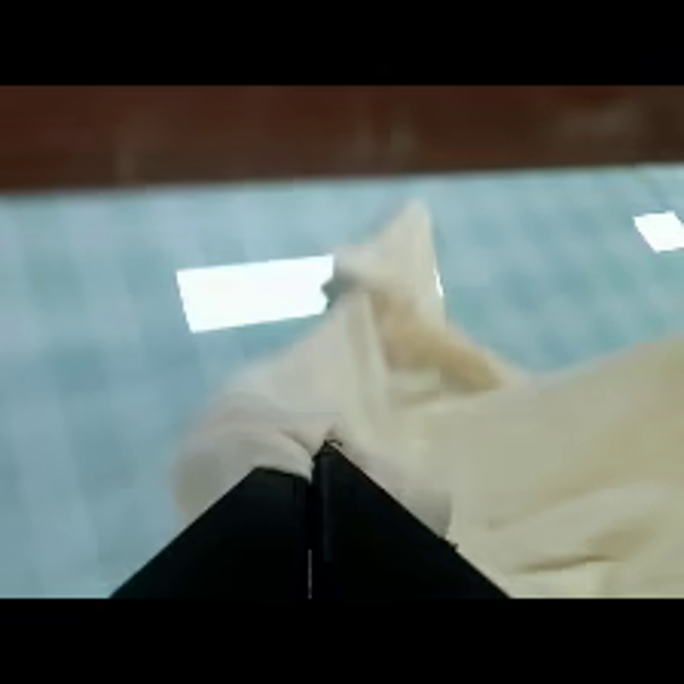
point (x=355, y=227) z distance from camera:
746 mm
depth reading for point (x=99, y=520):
514 mm
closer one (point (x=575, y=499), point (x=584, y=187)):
Point (x=575, y=499)
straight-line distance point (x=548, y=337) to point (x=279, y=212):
303 mm
